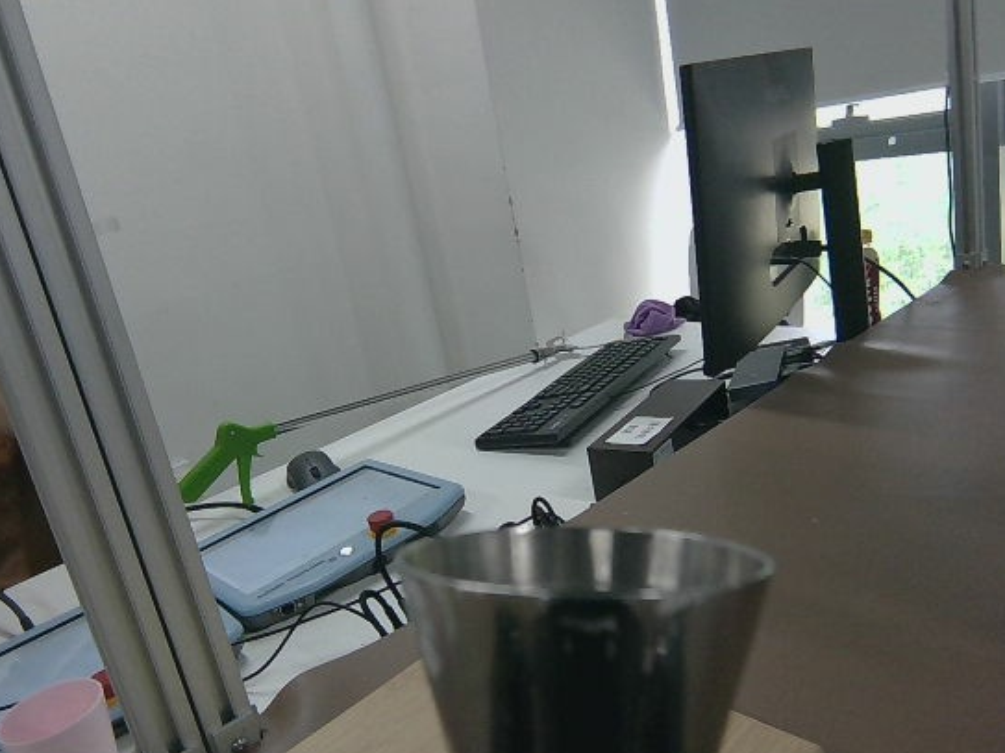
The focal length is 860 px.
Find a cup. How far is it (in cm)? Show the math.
Position in the image: (582, 650)
Edge pixels: (432, 683), (735, 683)
Size in the image = 735 − 432 = 303 px
Actual size ≈ 3.8 cm
Distance from the camera = focal length × actual size / size in the image = 860 × 3.8 / 303 = 10.8 cm
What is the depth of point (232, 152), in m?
2.509
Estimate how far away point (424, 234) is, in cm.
258.1
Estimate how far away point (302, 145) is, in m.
2.654
